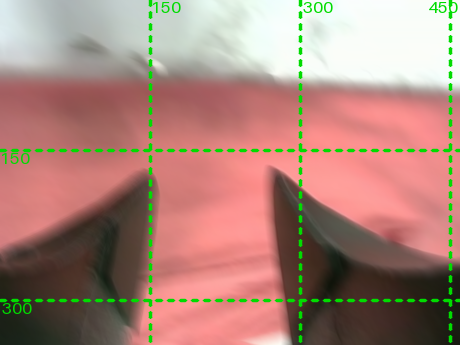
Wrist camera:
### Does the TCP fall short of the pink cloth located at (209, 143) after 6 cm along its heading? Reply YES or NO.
NO

